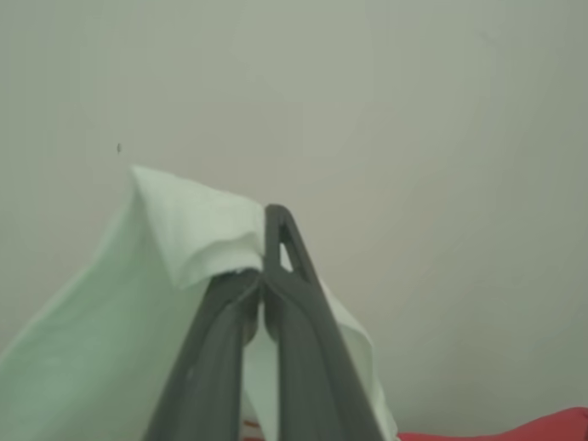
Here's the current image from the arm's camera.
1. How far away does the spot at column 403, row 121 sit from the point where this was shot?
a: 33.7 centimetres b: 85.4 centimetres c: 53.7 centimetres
c
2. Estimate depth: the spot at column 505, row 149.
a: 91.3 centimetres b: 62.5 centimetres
b
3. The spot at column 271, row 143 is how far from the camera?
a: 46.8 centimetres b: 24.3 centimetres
a
